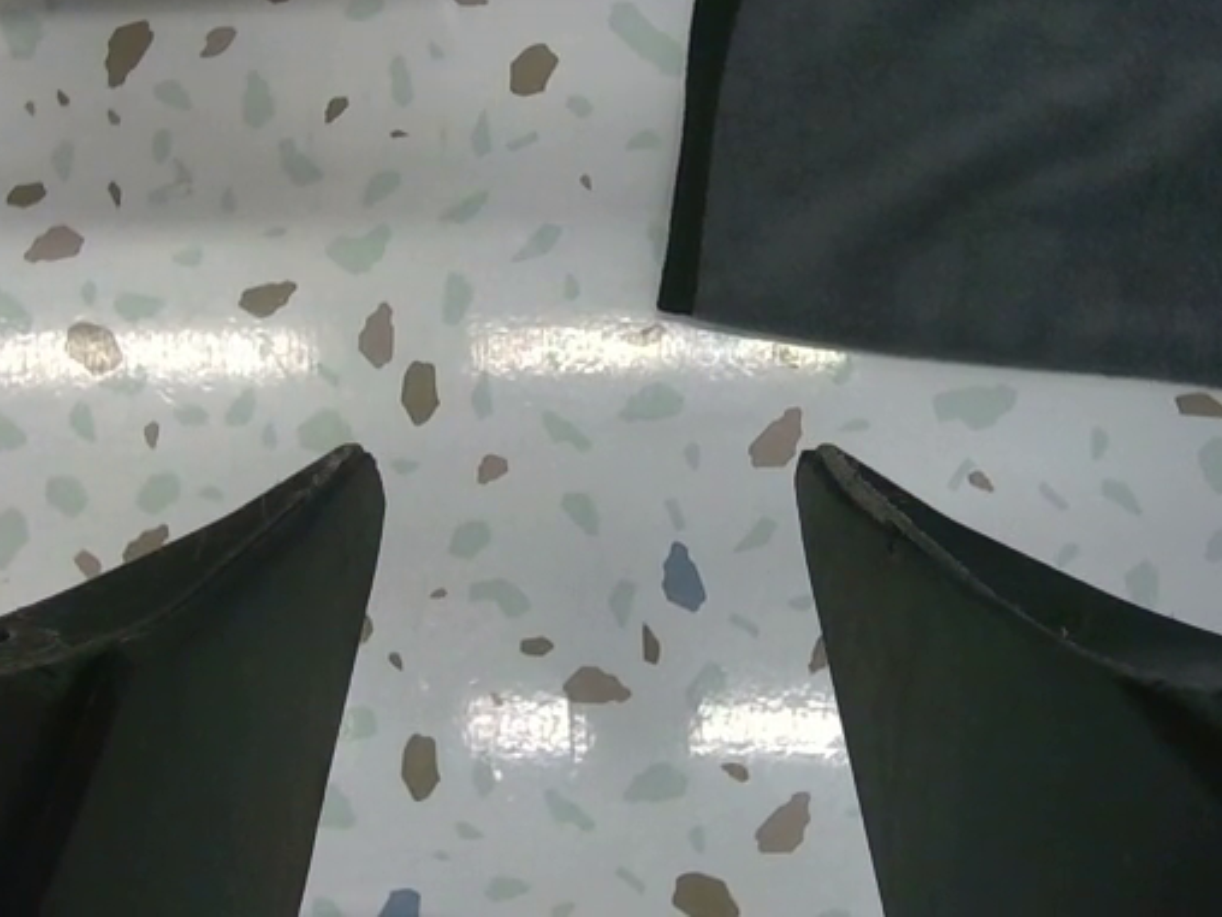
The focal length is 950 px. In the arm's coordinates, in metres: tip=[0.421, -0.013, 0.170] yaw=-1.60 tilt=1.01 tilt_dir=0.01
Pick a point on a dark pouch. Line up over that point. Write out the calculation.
Dark pouch: pixel (1042, 145)
Going straight down, the gripper lands at: (621, 473)
Gap right in the image: about 0.133 m
Gap up in the image: about 0.101 m
Image right, in the arm's axes = (cos(yaw), sin(yaw)) = (cos(-1.60), sin(-1.60)) = (-0.029, -1.000)
Image up, in the arm's axes = (-sin(yaw), cos(yaw)) = (1.000, -0.029)
Move = gap right * image right + gap up * image up = 0.133 * (-0.029, -1.000) + 0.101 * (1.000, -0.029) = (0.097, -0.136) m
New position = tip + move = (0.421, -0.013) + (0.097, -0.136) = (0.518, -0.149) m
Distance to move = sqrt(0.097^2 + (-0.136)^2) = 0.167 m
Already lined up (within 0.02 m)? 0.167 >= 0.02, so no
